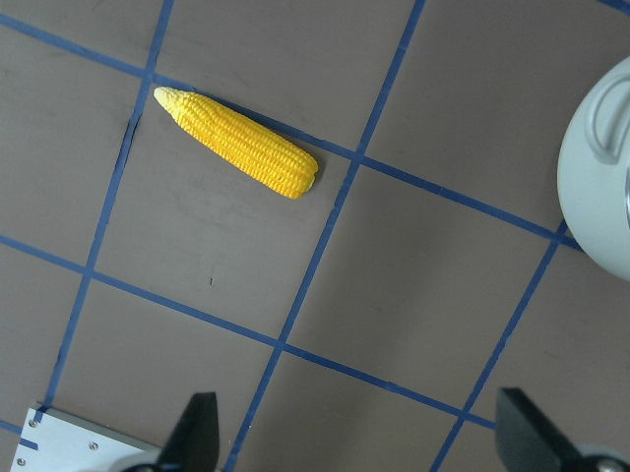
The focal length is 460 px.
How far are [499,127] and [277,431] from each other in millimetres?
442

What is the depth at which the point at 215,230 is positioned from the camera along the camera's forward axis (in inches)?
20.40

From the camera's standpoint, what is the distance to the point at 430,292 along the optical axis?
52.4 centimetres

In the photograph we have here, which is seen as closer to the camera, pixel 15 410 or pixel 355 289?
pixel 355 289

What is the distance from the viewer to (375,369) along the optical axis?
0.55 m

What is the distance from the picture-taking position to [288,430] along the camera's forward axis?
22.29 inches

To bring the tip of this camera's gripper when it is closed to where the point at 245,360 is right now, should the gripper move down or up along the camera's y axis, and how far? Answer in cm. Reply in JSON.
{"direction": "down", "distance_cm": 9.3}

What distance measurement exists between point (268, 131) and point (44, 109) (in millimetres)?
252

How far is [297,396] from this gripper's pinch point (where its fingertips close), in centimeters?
42.1

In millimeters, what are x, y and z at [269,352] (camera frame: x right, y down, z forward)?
(-60, 141, 546)

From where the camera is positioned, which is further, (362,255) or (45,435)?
(45,435)

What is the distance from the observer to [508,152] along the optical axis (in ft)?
1.61

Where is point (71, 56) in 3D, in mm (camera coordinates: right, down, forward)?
(-264, -191, 484)

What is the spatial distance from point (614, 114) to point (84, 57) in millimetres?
514

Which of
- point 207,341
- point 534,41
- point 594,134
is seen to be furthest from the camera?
point 207,341

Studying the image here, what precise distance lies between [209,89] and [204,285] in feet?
0.72

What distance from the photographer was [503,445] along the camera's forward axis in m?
0.14

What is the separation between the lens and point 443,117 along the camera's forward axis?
0.48 metres

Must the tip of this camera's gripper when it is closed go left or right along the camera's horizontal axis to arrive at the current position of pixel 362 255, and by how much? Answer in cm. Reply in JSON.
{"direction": "right", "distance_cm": 3.8}

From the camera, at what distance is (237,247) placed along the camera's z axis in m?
0.52

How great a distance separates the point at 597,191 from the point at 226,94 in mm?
373

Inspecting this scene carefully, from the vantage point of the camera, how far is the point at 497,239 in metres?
0.51

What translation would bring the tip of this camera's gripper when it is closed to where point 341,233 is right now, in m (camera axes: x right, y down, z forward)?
(0.013, -0.060, 0.353)

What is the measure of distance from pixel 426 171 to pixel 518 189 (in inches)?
4.01

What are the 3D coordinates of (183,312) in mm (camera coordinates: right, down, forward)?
(-161, 91, 539)

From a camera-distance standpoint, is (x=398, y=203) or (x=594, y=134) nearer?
(x=594, y=134)

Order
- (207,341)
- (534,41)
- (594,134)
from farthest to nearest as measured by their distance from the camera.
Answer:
1. (207,341)
2. (534,41)
3. (594,134)
